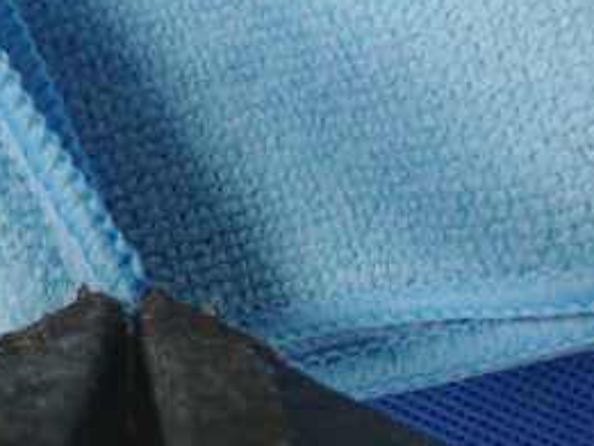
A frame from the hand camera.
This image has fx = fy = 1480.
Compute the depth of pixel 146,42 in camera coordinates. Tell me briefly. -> Depth: 17.9 cm.
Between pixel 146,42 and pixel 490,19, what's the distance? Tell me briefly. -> About 4.1 cm apart.
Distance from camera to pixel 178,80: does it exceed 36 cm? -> No.
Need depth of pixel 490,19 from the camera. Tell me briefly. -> 17.9 cm from the camera.
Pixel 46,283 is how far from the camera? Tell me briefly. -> About 17.1 cm from the camera.
